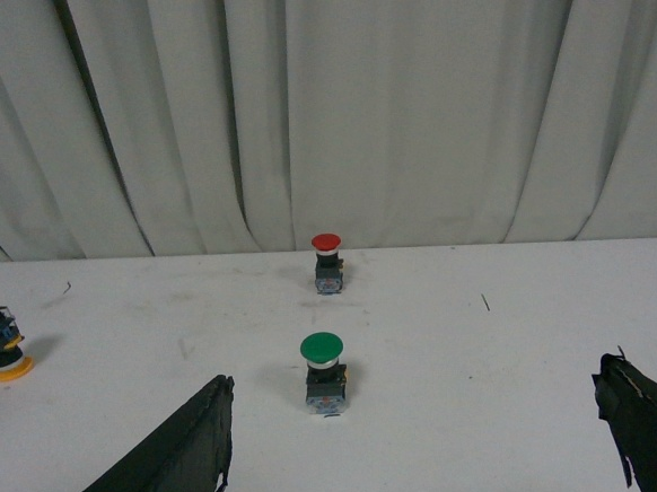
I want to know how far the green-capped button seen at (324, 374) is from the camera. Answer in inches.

16.0 inches

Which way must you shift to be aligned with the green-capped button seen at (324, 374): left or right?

left

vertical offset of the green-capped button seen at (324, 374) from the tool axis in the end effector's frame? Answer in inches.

down: 8.3 inches

